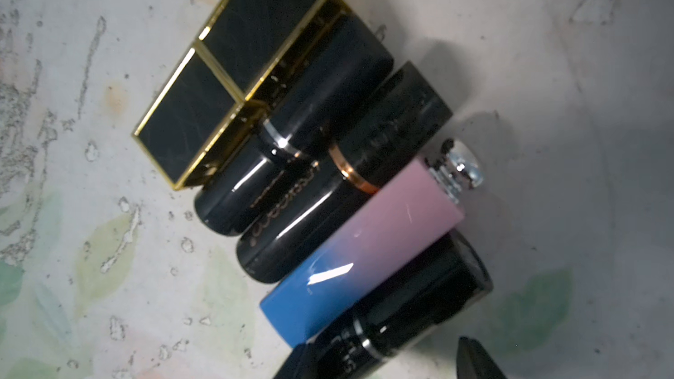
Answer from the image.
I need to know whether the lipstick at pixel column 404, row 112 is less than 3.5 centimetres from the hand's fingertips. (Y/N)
N.
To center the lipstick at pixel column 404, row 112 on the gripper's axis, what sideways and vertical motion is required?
Right 0.6 centimetres, up 6.7 centimetres.
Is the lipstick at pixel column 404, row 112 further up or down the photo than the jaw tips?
Up.
